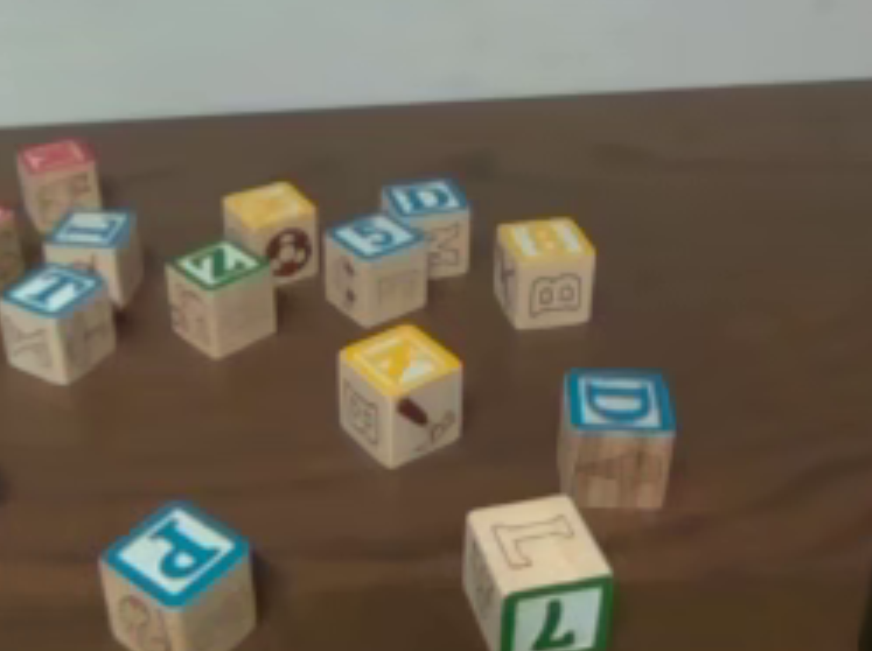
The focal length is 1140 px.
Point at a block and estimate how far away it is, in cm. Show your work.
Location: (176, 565)
Endpoints: (124, 645), (233, 536)
Span in the image = sqrt((233 - 124)^2 + (645 - 536)^2) = 154 px
Actual span: about 4.2 cm
Depth = focal length * actual span / span in the image = 1140 * 4.2 / 154 = 31.1 cm
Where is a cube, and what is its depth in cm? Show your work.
Location: (534, 568)
Endpoints: (465, 596), (607, 570)
Span in the image = sqrt((607 - 465)^2 + (596 - 570)^2) = 144 px
Actual span: about 3.9 cm
Depth = focal length * actual span / span in the image = 1140 * 3.9 / 144 = 30.9 cm
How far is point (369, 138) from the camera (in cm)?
59.1
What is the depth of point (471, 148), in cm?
57.7
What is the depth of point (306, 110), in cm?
62.7
